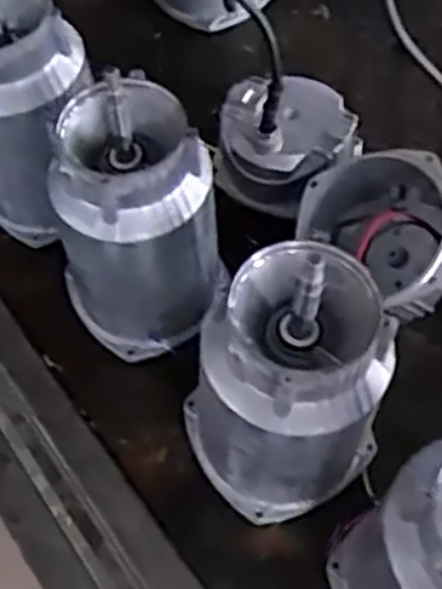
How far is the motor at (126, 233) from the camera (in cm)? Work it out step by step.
Opposite edges: (110, 72), (164, 354)
True span ≈ 22.3 cm
Span in the image = sqrt((164 - 110)^2 + (354 - 72)^2) = 287 px
Focal length ≈ 820 px
Distance from the camera = focal length * true span / span in the image = 820 * 22.3 / 287 = 63.7 cm
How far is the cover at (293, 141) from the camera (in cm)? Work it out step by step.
Opposite edges: (218, 146), (361, 146)
True span ≈ 13.4 cm
Span in the image = 361 - 218 = 143 px
Distance from the camera = focal length * true span / span in the image = 820 * 13.4 / 143 = 76.8 cm
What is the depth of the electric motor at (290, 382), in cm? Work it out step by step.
Opposite edges: (292, 239), (290, 519)
True span ≈ 19.2 cm
Span in the image = sqrt((292 - 290)^2 + (519 - 239)^2) = 280 px
Distance from the camera = focal length * true span / span in the image = 820 * 19.2 / 280 = 56.2 cm
